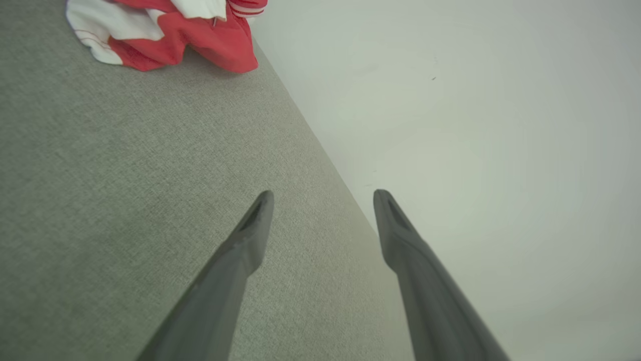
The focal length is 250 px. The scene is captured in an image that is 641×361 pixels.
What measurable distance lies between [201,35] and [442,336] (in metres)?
0.230

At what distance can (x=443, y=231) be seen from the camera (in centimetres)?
72.7

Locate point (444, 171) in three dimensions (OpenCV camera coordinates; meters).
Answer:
(0.326, -0.054, 0.632)

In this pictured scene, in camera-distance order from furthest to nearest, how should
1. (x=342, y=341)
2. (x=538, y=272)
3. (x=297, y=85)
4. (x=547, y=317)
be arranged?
(x=547, y=317) → (x=538, y=272) → (x=297, y=85) → (x=342, y=341)

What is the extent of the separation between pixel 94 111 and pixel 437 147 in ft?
2.085

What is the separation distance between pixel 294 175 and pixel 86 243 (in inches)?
8.20

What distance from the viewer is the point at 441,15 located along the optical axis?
46.7 centimetres

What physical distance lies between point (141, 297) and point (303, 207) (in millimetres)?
184

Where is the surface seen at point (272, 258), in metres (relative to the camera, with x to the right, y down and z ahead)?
(-0.044, 0.060, 0.217)

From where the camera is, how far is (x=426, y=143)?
599mm

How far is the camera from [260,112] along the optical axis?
0.955 ft

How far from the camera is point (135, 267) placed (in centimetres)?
13.2

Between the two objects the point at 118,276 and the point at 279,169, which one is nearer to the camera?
the point at 118,276

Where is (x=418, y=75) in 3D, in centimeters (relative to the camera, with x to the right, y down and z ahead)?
(21.6, -25.8, 52.7)

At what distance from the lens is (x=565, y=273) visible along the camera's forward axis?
0.753 m

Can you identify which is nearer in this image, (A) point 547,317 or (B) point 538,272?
(B) point 538,272

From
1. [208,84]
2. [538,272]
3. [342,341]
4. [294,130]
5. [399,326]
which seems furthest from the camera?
[538,272]

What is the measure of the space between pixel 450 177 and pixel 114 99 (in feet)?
2.251

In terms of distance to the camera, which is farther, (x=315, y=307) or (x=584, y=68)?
(x=584, y=68)

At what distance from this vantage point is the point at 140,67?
16.9 centimetres

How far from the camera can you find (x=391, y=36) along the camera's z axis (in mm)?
494

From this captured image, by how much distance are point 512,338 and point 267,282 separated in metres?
1.248

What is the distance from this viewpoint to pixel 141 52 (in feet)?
0.529
